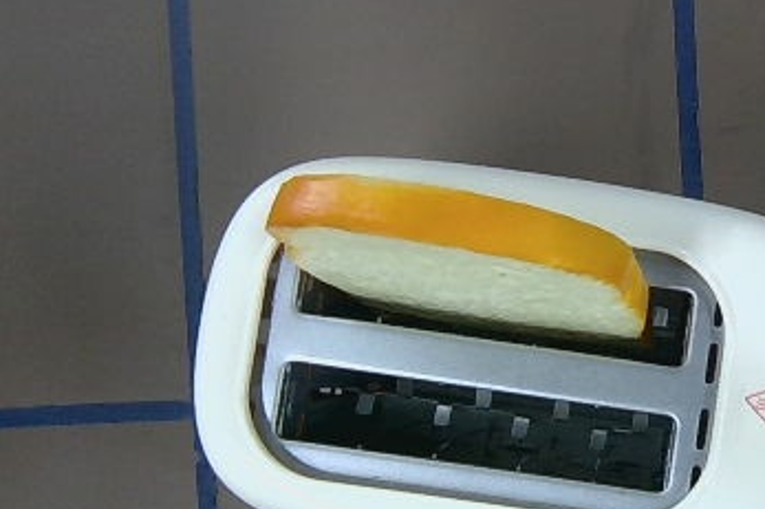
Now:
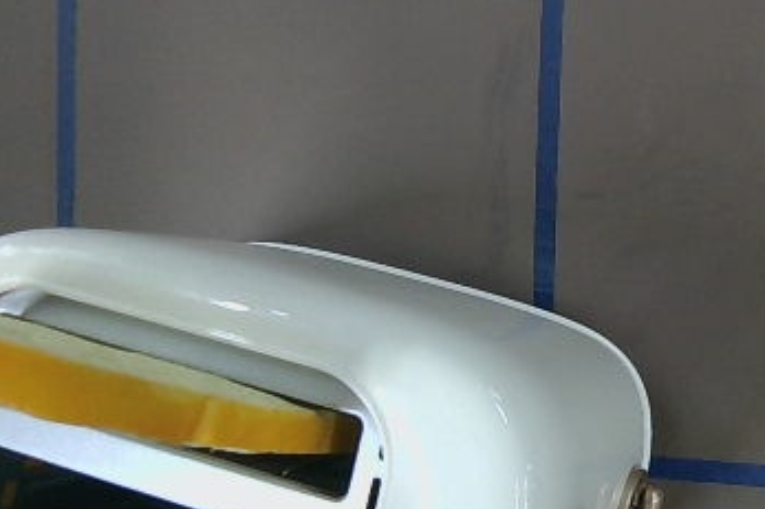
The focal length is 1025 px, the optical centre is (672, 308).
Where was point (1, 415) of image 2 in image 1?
[328, 328]
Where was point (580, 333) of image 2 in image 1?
hidden
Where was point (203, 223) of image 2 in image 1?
hidden
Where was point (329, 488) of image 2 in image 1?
[660, 360]
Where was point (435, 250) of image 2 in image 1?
hidden
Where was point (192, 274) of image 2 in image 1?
[510, 181]
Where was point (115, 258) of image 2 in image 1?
[431, 173]
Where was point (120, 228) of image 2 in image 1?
hidden
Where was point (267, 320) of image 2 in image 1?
[598, 213]
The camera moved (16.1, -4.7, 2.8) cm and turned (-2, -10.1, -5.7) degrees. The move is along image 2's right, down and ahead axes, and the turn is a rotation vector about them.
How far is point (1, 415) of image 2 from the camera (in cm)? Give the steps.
In image 1: (328, 328)
Lens distortion: small
Corrected for the turn = (328, 328) rotated by (2, 10.1, 5.7) degrees = (521, 268)
Disparity in x = 521 - 1 = 520 px
Pixels from centre = 521 - 672 = -151 px
Depth = (focal length · move right - pixels from centre · move ahead) / disparity = (1025 · 16.1 - (-151) · 2.8) / 520 = (16502.5 - (-422.8)) / 520 = 16925.3 / 520 = 32.5 cm
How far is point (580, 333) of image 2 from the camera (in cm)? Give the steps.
In image 1: hidden, so can't triangulate
Estimated depth ≈ 42.8 cm
